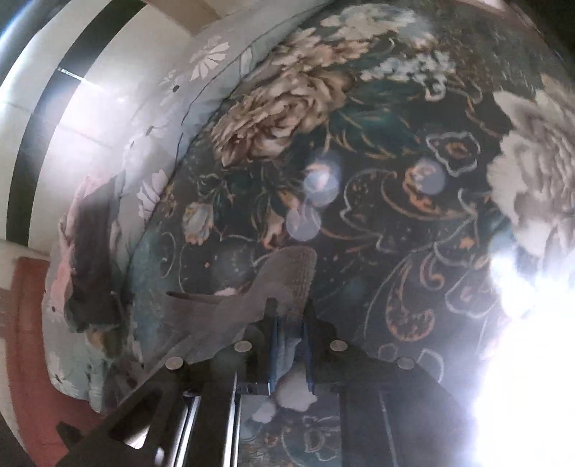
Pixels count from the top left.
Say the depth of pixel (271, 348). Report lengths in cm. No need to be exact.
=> about 8 cm
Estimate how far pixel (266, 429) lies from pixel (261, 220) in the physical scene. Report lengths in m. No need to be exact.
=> about 0.24 m
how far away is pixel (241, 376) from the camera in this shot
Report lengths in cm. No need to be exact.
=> about 6 cm
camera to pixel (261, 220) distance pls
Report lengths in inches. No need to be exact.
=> about 9 in
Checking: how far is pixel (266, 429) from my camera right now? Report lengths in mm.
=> about 184 mm
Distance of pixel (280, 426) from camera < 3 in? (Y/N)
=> N
